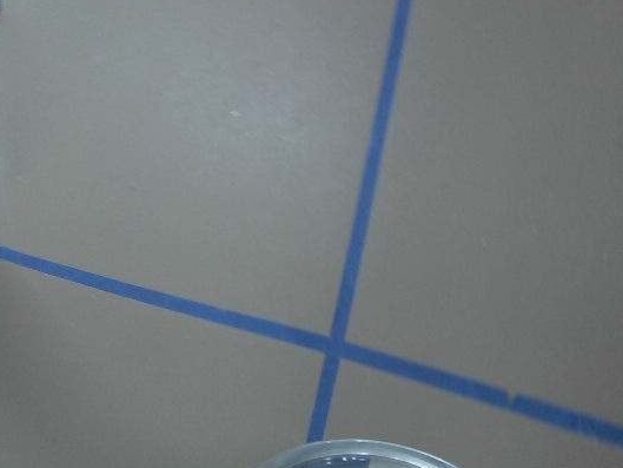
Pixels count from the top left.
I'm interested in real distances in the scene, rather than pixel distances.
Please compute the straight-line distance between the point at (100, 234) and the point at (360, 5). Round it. 26 cm
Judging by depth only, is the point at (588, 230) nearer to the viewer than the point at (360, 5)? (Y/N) Y
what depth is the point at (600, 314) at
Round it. 27 cm
